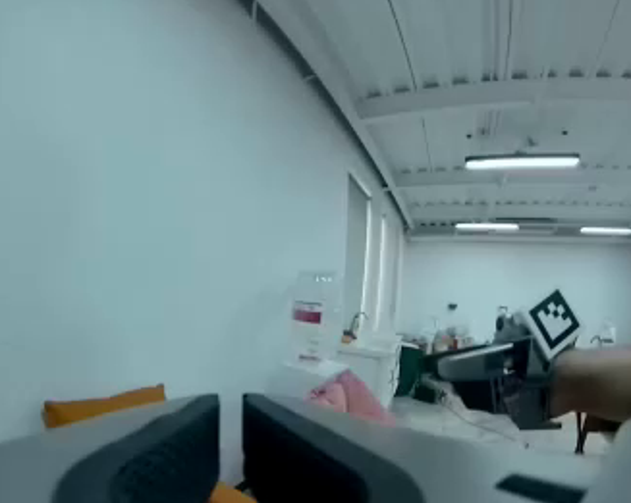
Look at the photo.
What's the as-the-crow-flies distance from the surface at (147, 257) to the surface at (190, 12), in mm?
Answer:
1073 millimeters.
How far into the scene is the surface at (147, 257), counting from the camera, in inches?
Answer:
32.6 inches.
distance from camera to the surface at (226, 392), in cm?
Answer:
120.3 centimeters.
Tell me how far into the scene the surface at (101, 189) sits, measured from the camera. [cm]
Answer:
67.2 centimeters.
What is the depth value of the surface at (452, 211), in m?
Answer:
5.627 meters.
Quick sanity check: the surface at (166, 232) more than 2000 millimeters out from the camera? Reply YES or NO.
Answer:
NO.
